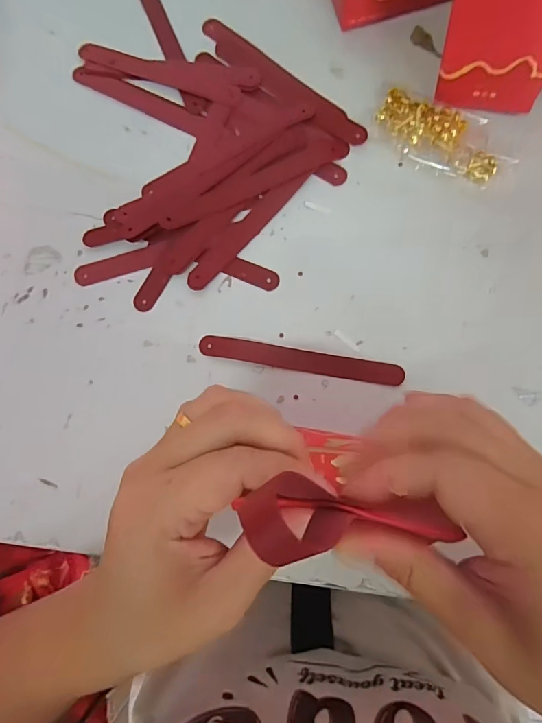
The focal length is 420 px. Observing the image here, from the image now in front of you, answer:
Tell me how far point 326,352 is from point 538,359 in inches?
5.17

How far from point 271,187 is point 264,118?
50 mm

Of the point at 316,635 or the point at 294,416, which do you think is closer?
the point at 294,416

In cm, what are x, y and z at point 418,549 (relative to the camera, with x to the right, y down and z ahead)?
(5.2, 6.7, 14.7)

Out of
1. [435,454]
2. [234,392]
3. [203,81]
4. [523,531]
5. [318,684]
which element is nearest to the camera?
[523,531]

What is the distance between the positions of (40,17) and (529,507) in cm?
44.0

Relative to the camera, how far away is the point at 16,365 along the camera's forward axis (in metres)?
0.28

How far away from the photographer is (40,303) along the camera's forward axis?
28.9 centimetres

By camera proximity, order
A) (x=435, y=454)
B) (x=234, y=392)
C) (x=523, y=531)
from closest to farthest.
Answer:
(x=523, y=531), (x=435, y=454), (x=234, y=392)

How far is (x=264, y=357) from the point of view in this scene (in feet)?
0.89

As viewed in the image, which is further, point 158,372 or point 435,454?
point 158,372

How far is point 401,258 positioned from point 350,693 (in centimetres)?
27.0

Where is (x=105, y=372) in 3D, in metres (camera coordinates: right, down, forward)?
(-0.111, 0.008, 0.280)

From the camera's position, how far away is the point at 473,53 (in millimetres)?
241

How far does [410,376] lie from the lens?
262 mm

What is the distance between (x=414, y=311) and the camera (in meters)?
0.27

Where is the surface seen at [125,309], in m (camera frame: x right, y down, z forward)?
(-0.100, -0.036, 0.286)

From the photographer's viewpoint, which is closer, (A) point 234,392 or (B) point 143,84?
(A) point 234,392

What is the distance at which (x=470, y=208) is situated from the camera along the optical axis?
27.2 cm

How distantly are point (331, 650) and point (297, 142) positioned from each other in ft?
1.19

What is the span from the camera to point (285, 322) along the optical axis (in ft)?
0.90

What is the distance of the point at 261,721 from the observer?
0.732ft

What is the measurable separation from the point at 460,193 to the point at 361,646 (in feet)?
1.06
